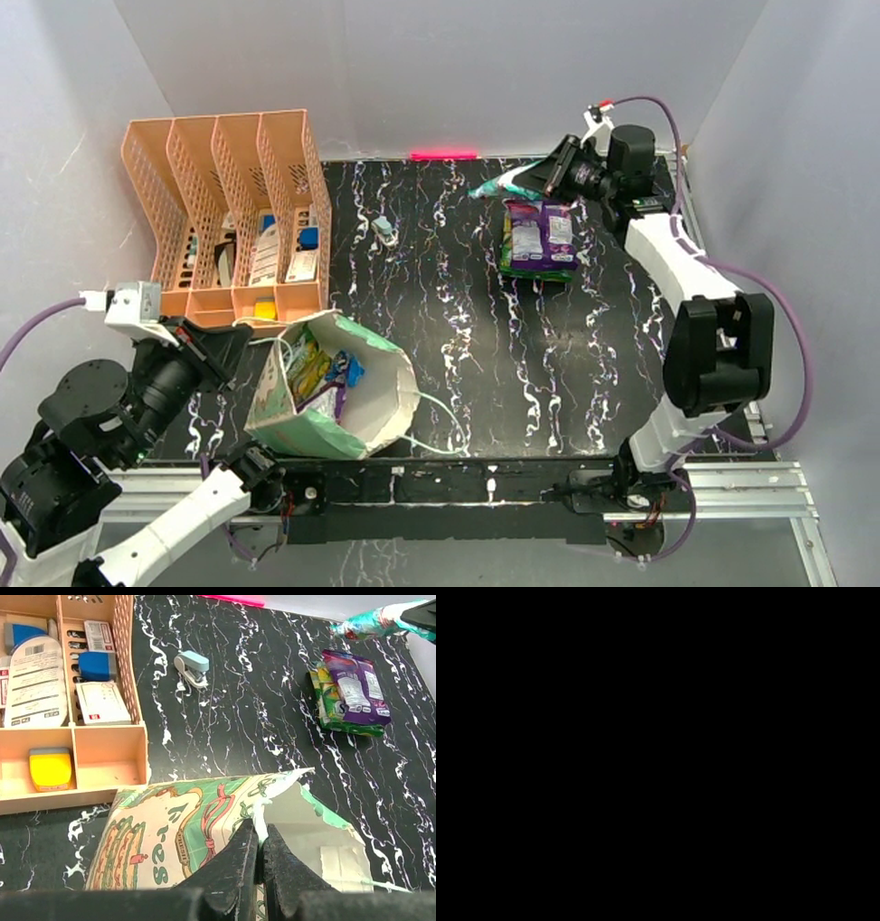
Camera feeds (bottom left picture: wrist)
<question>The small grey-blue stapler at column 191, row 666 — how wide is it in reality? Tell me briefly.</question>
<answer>About 6.6 centimeters.</answer>
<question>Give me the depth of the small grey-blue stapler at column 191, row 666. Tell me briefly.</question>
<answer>Depth: 59.6 centimeters.</answer>
